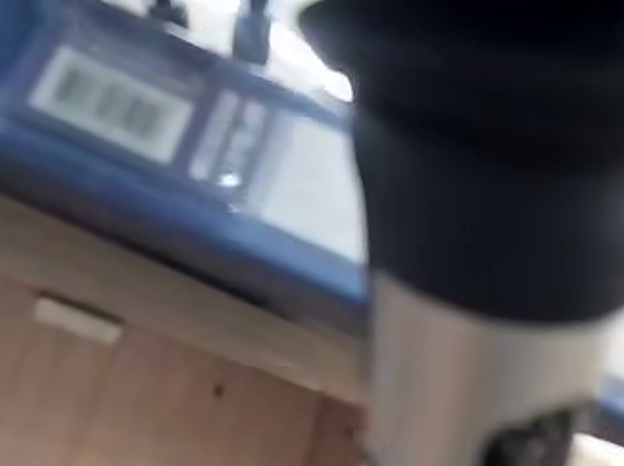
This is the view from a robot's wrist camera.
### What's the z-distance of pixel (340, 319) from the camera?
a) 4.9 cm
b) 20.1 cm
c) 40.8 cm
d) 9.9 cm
d)

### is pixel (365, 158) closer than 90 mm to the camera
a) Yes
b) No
a)

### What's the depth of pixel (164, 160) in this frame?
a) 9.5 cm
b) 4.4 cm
a)

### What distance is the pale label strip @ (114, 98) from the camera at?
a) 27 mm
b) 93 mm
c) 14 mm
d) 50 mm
b)

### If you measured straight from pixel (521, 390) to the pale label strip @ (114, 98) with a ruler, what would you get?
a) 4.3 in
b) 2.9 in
b)

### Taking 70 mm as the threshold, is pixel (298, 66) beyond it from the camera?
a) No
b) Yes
b)

